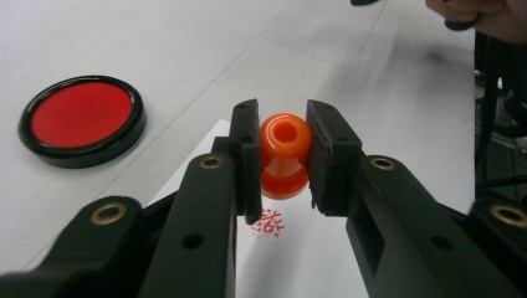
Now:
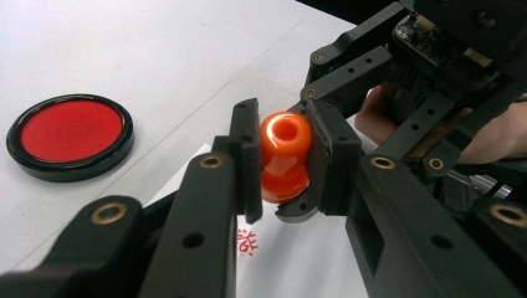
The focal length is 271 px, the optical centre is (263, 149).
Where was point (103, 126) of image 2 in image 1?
[112, 107]
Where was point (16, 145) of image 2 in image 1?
[28, 133]
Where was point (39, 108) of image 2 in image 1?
[47, 94]
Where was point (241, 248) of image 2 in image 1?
[266, 229]
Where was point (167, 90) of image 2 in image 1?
[177, 64]
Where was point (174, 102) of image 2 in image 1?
[186, 77]
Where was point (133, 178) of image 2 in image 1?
[147, 160]
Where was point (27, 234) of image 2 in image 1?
[46, 222]
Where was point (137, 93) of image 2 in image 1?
[146, 71]
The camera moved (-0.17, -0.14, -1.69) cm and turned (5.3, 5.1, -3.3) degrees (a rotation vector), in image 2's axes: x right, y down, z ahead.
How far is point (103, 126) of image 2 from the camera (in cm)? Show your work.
Same point in image 1: (112, 107)
Lens distortion: small
With the camera's turn undone = (112, 107) rotated by (-5.3, -5.1, 3.3) degrees = (83, 121)
Disparity in x = 83 - 103 = -20 px
Pixels from centre = 83 - 263 = -180 px
Depth = (focal length * move right - pixels from centre * move ahead) / disparity = (271 * (-0.17) - (-180) * (-1.69)) / (-20) = (-46.07 - 304.2) / (-20) = -350.27 / (-20) = 17.5 cm
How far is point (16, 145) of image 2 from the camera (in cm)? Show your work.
Same point in image 1: (28, 133)
Lens distortion: small
With the camera's turn undone = (28, 133) rotated by (-5.3, -5.1, 3.3) degrees = (-16, 142)
Disparity in x = -16 - 16 = -32 px
Pixels from centre = -16 - 263 = -279 px
Depth = (focal length * move right - pixels from centre * move ahead) / disparity = (271 * (-0.17) - (-279) * (-1.69)) / (-32) = (-46.07 - 471.51) / (-32) = -517.58 / (-32) = 16.2 cm
